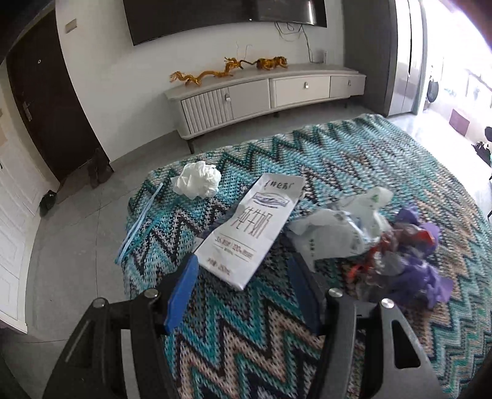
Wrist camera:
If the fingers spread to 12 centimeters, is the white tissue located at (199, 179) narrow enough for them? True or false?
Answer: true
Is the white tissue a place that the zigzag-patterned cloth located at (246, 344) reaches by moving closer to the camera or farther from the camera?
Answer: farther
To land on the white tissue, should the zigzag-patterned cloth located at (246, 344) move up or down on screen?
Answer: up
